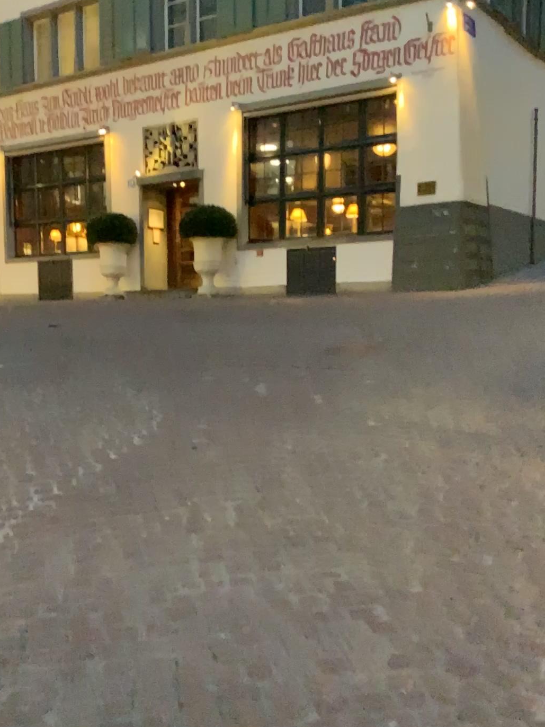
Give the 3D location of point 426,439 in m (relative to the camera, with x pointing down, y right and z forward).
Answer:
(0.42, 0.86, 4.72)

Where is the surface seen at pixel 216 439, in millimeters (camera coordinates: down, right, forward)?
(438, -324, 4840)

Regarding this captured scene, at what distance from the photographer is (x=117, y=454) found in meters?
4.54

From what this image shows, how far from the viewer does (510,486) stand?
3.93 meters

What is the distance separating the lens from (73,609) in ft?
9.09

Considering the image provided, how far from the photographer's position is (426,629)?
8.64 feet

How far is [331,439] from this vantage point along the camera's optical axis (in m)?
4.78

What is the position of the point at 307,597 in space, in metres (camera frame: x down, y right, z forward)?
(0.80, 0.12, 2.86)

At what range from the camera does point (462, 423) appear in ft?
16.3

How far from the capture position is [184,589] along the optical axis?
9.58ft

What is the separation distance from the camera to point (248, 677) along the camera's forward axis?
2363mm

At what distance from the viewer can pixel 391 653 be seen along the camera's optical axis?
2.50 m
